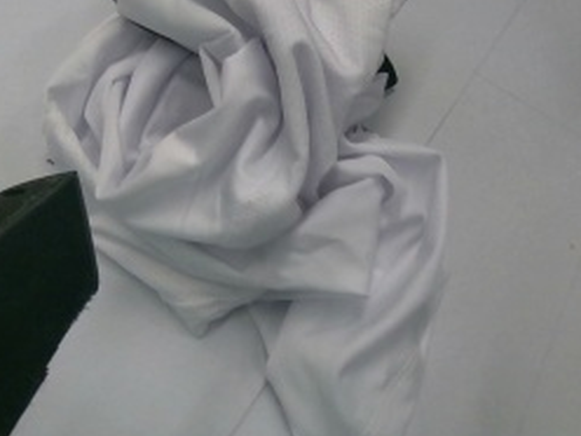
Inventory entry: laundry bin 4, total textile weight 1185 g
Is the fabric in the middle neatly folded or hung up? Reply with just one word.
Crumpled
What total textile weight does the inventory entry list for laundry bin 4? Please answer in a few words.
1185 g
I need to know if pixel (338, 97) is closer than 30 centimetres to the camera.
yes
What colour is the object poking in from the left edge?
It is a very dark green, close to black.
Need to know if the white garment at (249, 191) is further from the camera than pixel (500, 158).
no
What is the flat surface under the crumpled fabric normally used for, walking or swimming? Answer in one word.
Walking
